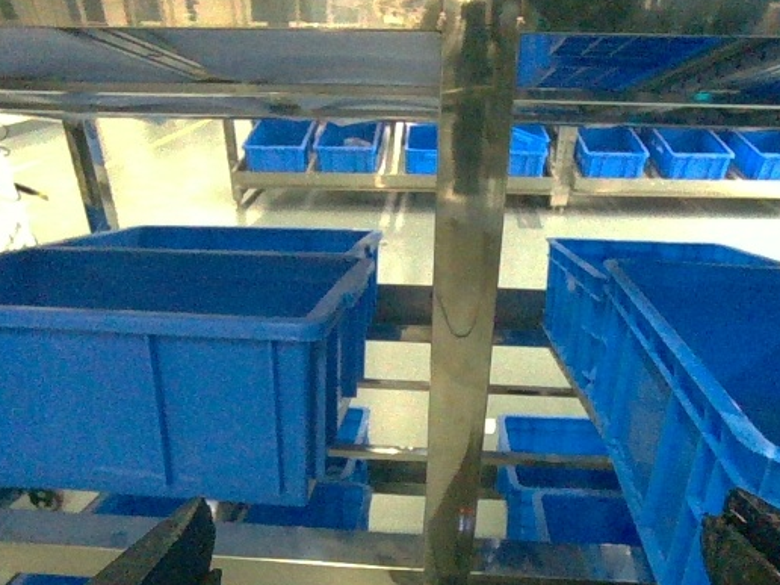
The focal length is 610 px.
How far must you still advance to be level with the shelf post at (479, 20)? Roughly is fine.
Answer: Roughly 0.26 m ahead of the tips.
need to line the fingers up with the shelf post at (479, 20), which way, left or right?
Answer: Easy: right.
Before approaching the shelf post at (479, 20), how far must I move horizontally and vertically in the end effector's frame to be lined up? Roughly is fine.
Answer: Move 0.02 m right and 0.07 m up.
